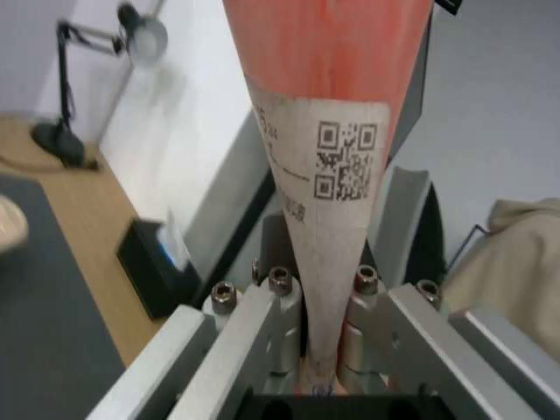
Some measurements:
Query: depth of the point at (146,262)
Result: roughly 71.8cm
Query: Estimate depth: the point at (530,290).
Result: roughly 69.3cm
Query: Tell me how far into the scene the point at (230,221) sits, measured from the camera.
Result: roughly 104.0cm
